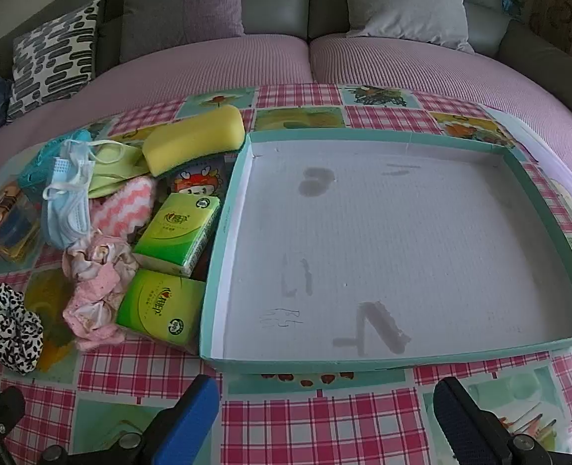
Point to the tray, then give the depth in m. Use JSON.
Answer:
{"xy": [397, 363], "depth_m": 0.154}

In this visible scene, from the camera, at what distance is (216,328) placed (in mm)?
185

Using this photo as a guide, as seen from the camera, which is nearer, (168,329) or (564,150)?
(168,329)

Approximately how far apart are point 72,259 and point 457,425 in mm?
269

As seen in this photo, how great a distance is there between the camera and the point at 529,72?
2.225ft

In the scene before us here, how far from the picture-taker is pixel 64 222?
197 mm

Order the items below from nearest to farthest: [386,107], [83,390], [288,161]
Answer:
[83,390]
[288,161]
[386,107]

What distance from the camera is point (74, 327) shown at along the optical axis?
175 millimetres

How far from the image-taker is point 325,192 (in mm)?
272

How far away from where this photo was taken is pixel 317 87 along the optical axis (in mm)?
448

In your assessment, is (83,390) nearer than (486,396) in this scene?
No

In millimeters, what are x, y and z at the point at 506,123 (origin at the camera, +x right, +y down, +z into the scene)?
(348, -203, 388)

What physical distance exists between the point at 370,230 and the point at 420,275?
5.4 centimetres

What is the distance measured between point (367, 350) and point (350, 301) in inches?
1.45

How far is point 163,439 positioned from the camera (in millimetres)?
66

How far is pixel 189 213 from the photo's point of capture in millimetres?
219

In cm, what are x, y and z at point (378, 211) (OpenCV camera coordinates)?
(7.8, -2.0, 25.2)

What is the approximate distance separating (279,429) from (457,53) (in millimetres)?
966
